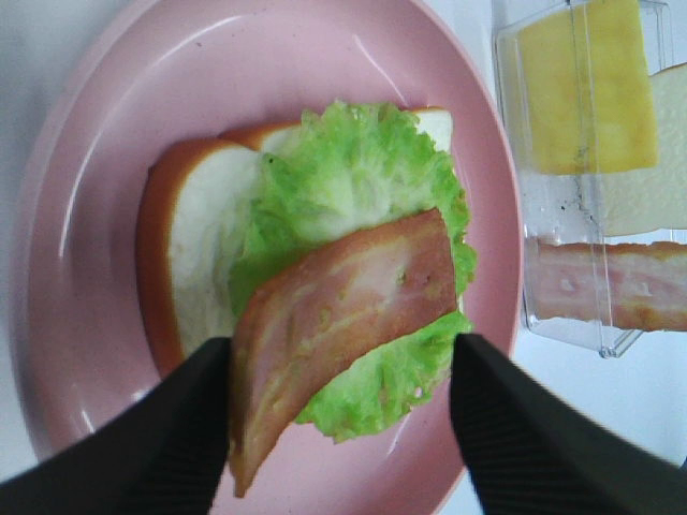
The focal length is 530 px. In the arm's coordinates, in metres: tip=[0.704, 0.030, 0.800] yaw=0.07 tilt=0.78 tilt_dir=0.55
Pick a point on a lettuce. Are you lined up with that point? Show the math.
Lettuce: pixel (356, 168)
Spot straight below the gripper: (283, 353)
Offset right in the picture ≈ 0.048 m
Offset up in the picture ≈ 0.052 m
Picture right, in the arm's axes = (cos(yaw), sin(yaw)) = (cos(0.07), sin(0.07)) = (0.998, 0.070)
Picture up, in the arm's axes = (-sin(yaw), cos(yaw)) = (-0.070, 0.998)
Move = offset right × picture right + offset up × picture up = 0.048 × (0.998, 0.070) + 0.052 × (-0.070, 0.998) = (0.044, 0.055) m
Goal = tip + move = (0.704, 0.030) + (0.044, 0.055) = (0.748, 0.085) m
Distance to move = √(0.044² + 0.055²) = 0.070 m
Lined up (within 0.02 m)? 0.070 ≥ 0.02, so no
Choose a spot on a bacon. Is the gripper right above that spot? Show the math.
Bacon: pixel (380, 283)
Spot straight below the gripper: (283, 353)
Offset right in the picture ≈ 0.054 m
Offset up in the picture ≈ 0.012 m
Picture right, in the arm's axes = (cos(yaw), sin(yaw)) = (cos(0.07), sin(0.07)) = (0.998, 0.070)
Picture up, in the arm's axes = (-sin(yaw), cos(yaw)) = (-0.070, 0.998)
Move = offset right × picture right + offset up × picture up = 0.054 × (0.998, 0.070) + 0.012 × (-0.070, 0.998) = (0.053, 0.016) m
Goal = tip + move = (0.704, 0.030) + (0.053, 0.016) = (0.757, 0.046) m
Distance to move = √(0.053² + 0.016²) = 0.055 m
Lined up (within 0.02 m)? 0.055 ≥ 0.02, so no
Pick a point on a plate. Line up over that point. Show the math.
Plate: pixel (177, 70)
Spot straight below the gripper: (283, 353)
Offset right in the picture ≈ -0.010 m
Offset up in the picture ≈ 0.078 m
Picture right, in the arm's axes = (cos(yaw), sin(yaw)) = (cos(0.07), sin(0.07)) = (0.998, 0.070)
Picture up, in the arm's axes = (-sin(yaw), cos(yaw)) = (-0.070, 0.998)
Move = offset right × picture right + offset up × picture up = -0.010 × (0.998, 0.070) + 0.078 × (-0.070, 0.998) = (-0.015, 0.077) m
Goal = tip + move = (0.704, 0.030) + (-0.015, 0.077) = (0.689, 0.107) m
Distance to move = √((-0.015)² + 0.077²) = 0.078 m
Lined up before moving (within 0.02 m)? 0.078 ≥ 0.02, so no
